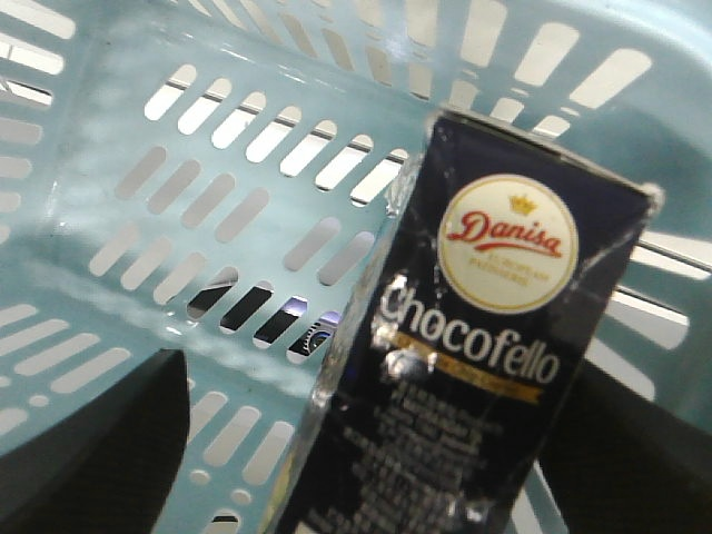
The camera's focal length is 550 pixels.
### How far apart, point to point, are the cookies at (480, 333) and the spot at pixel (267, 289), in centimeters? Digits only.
18.5

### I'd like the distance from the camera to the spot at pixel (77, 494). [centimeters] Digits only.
7.6

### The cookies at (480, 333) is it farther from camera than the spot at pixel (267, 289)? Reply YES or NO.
NO

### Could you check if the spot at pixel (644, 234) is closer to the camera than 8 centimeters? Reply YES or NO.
NO

